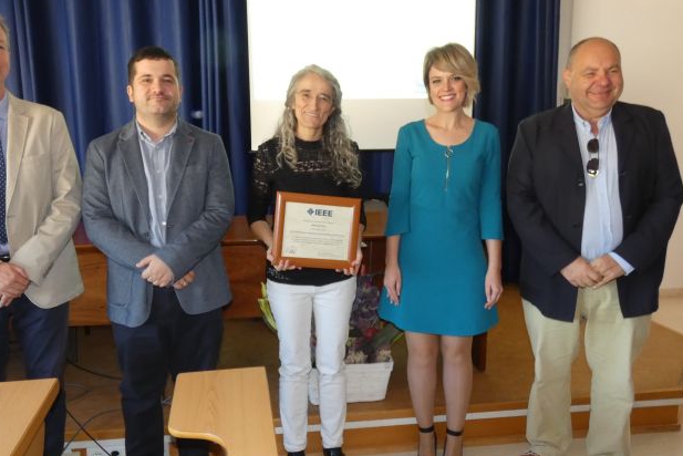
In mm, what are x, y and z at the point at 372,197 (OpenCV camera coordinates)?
(110, -110, 2126)

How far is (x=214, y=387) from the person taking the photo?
4.75ft

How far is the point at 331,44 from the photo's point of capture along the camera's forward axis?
13.6 ft

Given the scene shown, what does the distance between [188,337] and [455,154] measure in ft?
3.71

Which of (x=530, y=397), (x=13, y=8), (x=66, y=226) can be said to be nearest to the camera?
(x=66, y=226)

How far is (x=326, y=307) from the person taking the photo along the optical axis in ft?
6.67

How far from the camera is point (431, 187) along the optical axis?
2.04 metres

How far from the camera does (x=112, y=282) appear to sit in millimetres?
1948

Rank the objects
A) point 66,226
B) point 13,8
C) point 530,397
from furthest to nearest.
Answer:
point 13,8, point 530,397, point 66,226

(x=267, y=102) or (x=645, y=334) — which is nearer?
(x=645, y=334)

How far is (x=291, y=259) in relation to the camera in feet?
6.33

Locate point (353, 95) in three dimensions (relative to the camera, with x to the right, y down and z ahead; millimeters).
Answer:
(84, -960, 4271)

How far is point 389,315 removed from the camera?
220 cm

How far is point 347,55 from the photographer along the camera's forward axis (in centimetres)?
419

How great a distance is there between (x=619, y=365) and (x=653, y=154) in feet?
2.51

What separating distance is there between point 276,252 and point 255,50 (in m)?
2.53

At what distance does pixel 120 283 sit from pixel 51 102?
2.57 m

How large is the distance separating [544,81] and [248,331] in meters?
2.79

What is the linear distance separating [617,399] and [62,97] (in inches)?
147

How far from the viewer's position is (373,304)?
107 inches

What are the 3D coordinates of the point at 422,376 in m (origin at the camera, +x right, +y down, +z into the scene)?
(0.30, 0.56, 2.21)

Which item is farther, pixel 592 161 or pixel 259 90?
pixel 259 90

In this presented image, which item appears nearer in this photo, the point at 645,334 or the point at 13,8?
the point at 645,334
